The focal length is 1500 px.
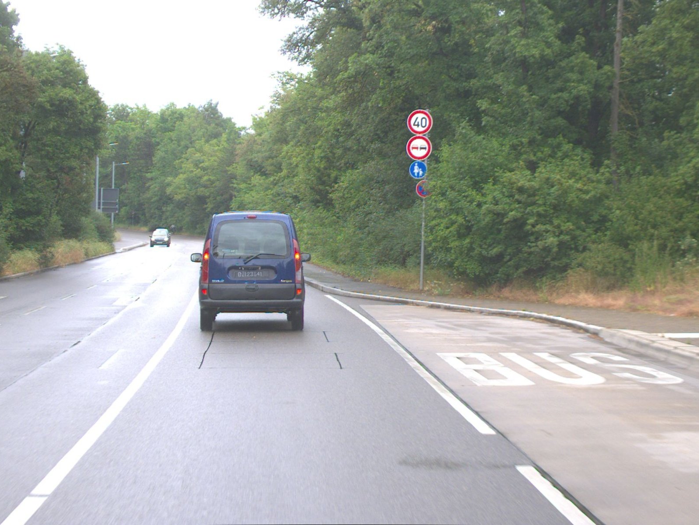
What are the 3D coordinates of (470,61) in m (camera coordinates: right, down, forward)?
(3.01, -4.95, 37.27)

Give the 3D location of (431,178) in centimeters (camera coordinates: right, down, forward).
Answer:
(207, -210, 3769)

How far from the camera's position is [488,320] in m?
25.3

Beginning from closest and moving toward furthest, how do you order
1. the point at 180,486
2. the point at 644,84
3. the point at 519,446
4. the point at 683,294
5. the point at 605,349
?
the point at 180,486 < the point at 519,446 < the point at 605,349 < the point at 683,294 < the point at 644,84

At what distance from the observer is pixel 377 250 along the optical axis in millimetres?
49071

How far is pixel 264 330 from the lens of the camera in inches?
895

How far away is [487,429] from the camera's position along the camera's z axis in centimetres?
1172

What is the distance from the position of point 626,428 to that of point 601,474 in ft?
7.82

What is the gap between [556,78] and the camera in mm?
34363

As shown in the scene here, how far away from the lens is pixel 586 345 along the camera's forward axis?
797 inches

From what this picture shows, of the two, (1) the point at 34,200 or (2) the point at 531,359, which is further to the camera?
(1) the point at 34,200

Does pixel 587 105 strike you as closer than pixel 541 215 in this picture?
No

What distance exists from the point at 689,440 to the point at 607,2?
27438 mm

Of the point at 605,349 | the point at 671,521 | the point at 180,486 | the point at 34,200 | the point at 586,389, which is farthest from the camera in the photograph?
the point at 34,200

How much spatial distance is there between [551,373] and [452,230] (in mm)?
17628

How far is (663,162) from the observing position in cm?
3425

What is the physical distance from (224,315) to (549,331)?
4976 millimetres

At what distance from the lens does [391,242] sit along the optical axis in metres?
45.1

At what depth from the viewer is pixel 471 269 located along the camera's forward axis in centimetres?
3429

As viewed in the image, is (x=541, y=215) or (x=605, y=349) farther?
(x=541, y=215)

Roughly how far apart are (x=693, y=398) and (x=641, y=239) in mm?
17182

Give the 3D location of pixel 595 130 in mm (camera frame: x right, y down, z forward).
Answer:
(6748, -3598, 41158)

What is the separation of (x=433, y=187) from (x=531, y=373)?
19.6 metres
